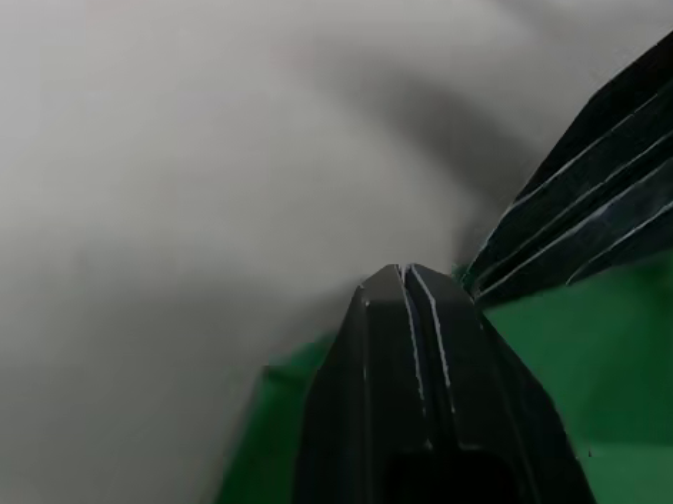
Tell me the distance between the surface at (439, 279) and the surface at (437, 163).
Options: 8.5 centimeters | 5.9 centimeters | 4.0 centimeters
5.9 centimeters
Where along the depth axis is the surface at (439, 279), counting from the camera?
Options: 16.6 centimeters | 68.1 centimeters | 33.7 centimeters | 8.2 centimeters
8.2 centimeters
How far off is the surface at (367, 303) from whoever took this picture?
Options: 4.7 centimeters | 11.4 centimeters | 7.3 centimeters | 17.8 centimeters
7.3 centimeters
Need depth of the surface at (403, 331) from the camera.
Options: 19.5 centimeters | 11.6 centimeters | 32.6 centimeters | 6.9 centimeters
6.9 centimeters
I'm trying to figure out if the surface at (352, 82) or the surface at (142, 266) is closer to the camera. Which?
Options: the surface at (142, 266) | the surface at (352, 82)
the surface at (142, 266)
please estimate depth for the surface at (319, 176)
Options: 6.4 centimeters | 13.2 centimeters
13.2 centimeters
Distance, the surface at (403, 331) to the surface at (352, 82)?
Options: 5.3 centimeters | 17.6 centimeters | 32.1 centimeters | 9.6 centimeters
9.6 centimeters
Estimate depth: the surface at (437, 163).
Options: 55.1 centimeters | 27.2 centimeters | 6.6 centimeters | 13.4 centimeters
13.4 centimeters
